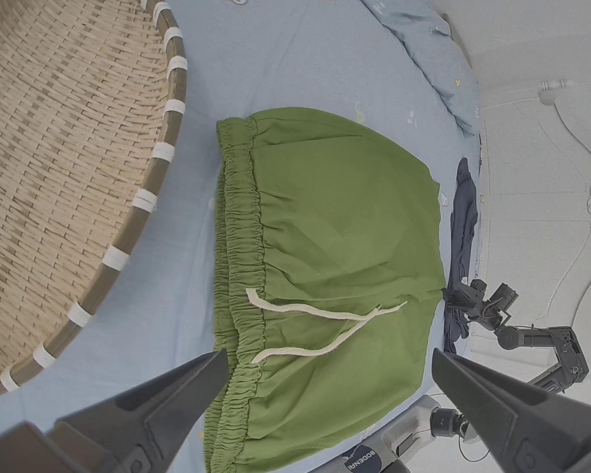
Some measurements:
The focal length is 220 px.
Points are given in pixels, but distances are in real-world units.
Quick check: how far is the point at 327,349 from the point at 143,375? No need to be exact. Estimated: 181 mm.
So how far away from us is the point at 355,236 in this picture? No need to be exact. Somewhere near 250 mm.
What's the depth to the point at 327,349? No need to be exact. Maybe 224 mm.
